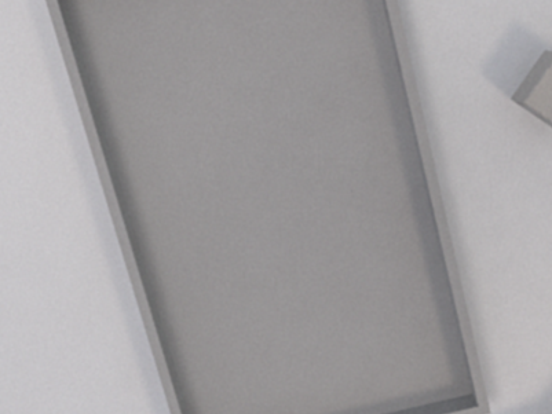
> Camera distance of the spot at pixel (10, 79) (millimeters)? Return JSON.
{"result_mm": 375}
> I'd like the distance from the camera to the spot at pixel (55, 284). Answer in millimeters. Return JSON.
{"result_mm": 390}
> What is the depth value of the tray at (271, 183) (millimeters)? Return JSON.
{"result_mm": 377}
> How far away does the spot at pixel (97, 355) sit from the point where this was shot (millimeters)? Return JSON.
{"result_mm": 395}
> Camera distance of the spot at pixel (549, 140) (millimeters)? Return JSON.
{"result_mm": 374}
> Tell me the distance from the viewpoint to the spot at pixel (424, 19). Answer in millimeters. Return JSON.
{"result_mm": 366}
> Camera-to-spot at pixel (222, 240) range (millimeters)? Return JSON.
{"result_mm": 382}
